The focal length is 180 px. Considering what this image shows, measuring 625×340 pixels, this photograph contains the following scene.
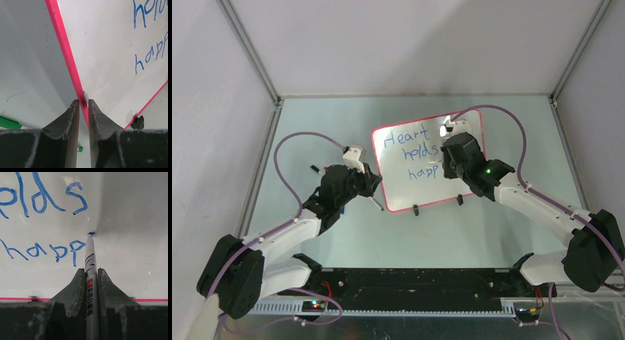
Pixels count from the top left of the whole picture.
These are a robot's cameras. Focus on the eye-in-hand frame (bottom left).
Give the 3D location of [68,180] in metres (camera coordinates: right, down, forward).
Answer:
(-0.013, -0.064, 0.148)

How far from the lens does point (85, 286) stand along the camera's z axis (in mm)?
103

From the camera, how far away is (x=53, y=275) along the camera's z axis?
0.246 m

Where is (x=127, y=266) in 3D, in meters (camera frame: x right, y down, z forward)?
(0.054, 0.013, 0.219)

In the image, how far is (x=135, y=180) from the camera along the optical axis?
0.142m

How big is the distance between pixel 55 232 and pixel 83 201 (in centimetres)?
4.9

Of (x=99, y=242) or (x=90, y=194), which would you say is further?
(x=99, y=242)

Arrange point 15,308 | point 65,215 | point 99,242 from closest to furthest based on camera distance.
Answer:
1. point 15,308
2. point 65,215
3. point 99,242

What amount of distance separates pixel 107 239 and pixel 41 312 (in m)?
0.162

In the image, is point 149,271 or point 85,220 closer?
point 85,220

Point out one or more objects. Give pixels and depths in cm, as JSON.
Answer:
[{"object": "marker", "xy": [90, 254], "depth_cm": 15.0}]

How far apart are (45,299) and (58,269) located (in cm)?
8.5

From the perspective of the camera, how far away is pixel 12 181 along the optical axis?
15.4 centimetres

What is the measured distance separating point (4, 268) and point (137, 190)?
19.4 centimetres

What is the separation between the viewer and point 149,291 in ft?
0.828

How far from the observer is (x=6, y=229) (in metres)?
0.194

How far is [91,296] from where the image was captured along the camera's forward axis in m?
0.088

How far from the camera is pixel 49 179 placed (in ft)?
0.489
